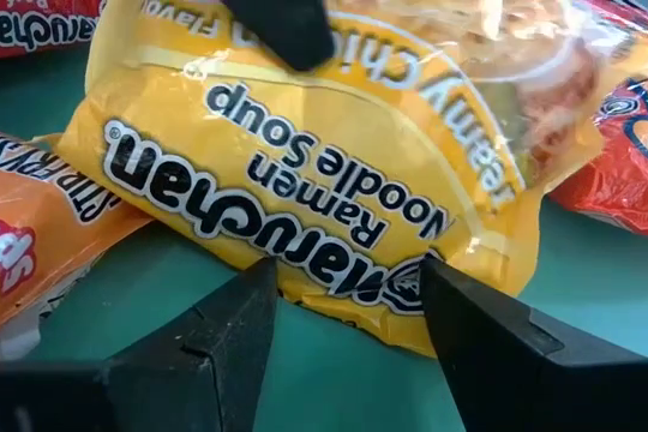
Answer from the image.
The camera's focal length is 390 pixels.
Question: If this image were shown on a transparent display and viewed from its back, is the red Maruchan beef packet at 639,187 to the right or left of the orange packet at 30,220?
Answer: Left.

Question: If this image had been mistakenly mirrored left-to-right, on which side of the orange packet at 30,220 would the yellow packet at 379,161 appear, right or left?
Answer: Left.

Question: Suppose the picture were reflected as in a mirror. Where would the red Maruchan beef packet at 639,187 sit relative to the gripper, left or right?
Answer: Left.

